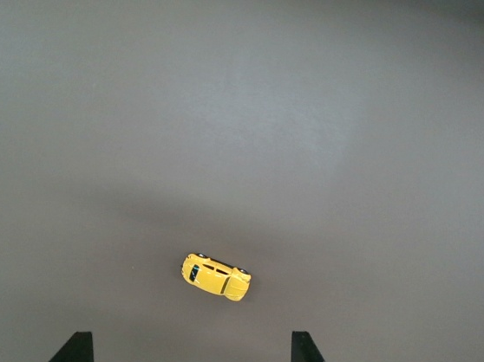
Determine the length of the yellow beetle car. Roughly is fine. Answer: The longest side of the yellow beetle car is approximately 11 cm.
I'm about to grab the yellow beetle car. How wide is it? Roughly is fine. Answer: The yellow beetle car is roughly 5 cm across.
